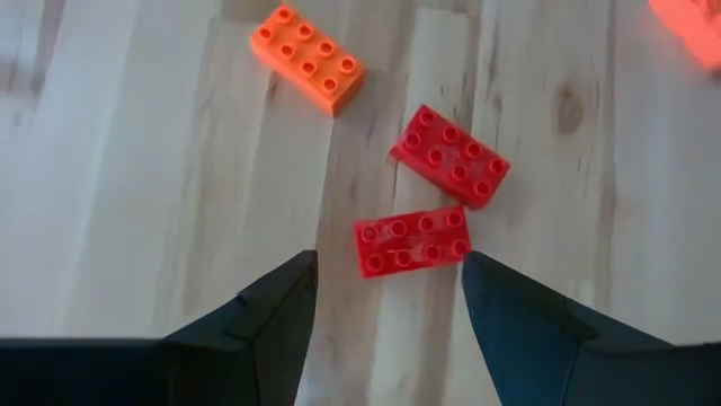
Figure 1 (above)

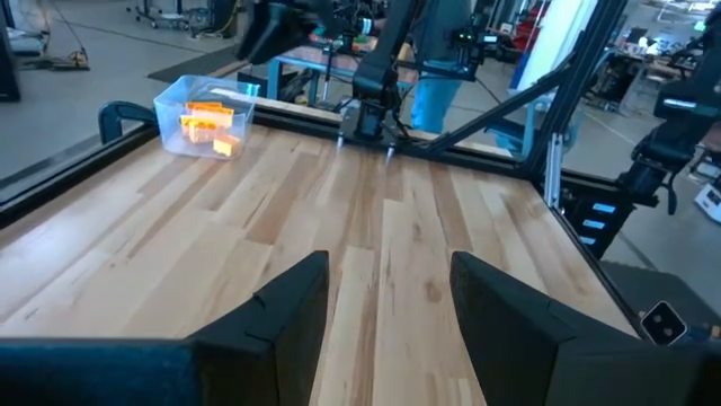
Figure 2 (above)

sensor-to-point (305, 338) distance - 7.5 cm.
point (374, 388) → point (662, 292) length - 249.5 cm.
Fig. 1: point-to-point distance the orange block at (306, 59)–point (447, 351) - 19.3 cm.
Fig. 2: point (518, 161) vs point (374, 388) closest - Point (374, 388).
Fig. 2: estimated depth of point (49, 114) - 245.4 cm.
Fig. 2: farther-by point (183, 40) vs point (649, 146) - 399.7 cm.
